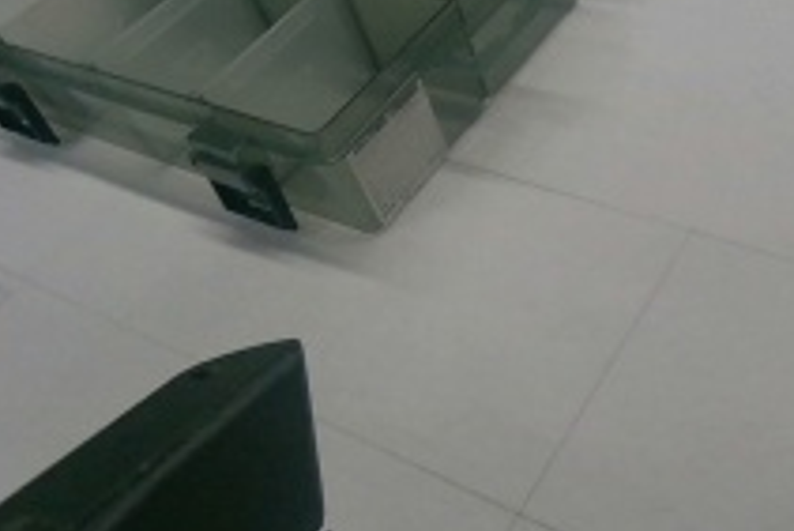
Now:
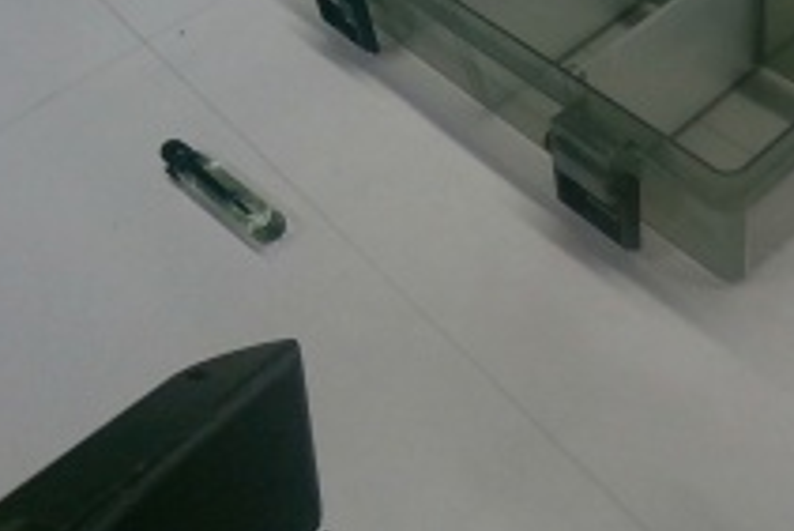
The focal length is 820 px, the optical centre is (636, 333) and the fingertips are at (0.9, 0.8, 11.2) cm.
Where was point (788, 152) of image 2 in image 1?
[368, 112]
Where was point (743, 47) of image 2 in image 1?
[358, 61]
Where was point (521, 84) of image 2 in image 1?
[164, 123]
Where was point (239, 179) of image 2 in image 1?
out of view
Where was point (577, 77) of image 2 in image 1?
[199, 99]
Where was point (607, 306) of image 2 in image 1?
[278, 277]
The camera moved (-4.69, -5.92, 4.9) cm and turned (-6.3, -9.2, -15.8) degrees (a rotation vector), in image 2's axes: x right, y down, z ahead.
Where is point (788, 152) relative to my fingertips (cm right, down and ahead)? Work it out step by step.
Match in image 1: (368, 112)
Lens distortion: small
Corrected for the turn = (368, 112) rotated by (6.3, 9.2, 15.8) degrees = (580, -26)
Shift in x = 580 - 788 = -208 px
Pixels from centre = 580 - 636 = -56 px
Depth = (focal length * move right - pixels from centre * move ahead) / shift = (820 * (-4.69) - (-56) * 4.9) / (-208) = (-3845.8 - (-274.4)) / (-208) = -3571.4 / (-208) = 17.2 cm
Right of the camera = (x - centre x) * depth / focal length = (788 - 636) * 17.2 / 820 = 3.2 cm
Down from the camera = (y - centre y) * depth / focal length = (152 - 333) * 17.2 / 820 = -3.8 cm
From the fingertips = (right, down, depth) - fingertips = (3.2, -3.8, 17.2) - (0.9, 0.8, 11.2) = (2.3, -4.6, 6.0) cm
Would the fingertips close on that exact spot? no
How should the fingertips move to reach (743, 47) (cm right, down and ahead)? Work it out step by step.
Match in image 1: (358, 61)
Lens distortion: small
Corrected for the turn = (358, 61) rotated by (6.3, 9.2, 15.8) degrees = (584, -81)
Shift in x = 584 - 743 = -159 px
Pixels from centre = 584 - 636 = -52 px
Depth = (focal length * move right - pixels from centre * move ahead) / shift = (820 * (-4.69) - (-52) * 4.9) / (-159) = (-3845.8 - (-254.8)) / (-159) = -3591 / (-159) = 22.6 cm
Right of the camera = (x - centre x) * depth / focal length = (743 - 636) * 22.6 / 820 = 2.9 cm
Down from the camera = (y - centre y) * depth / focal length = (47 - 333) * 22.6 / 820 = -7.9 cm
From the fingertips = (right, down, depth) - fingertips = (2.9, -7.9, 22.6) - (0.9, 0.8, 11.2) = (2.0, -8.7, 11.4) cm
Would the fingertips close on that exact spot? no
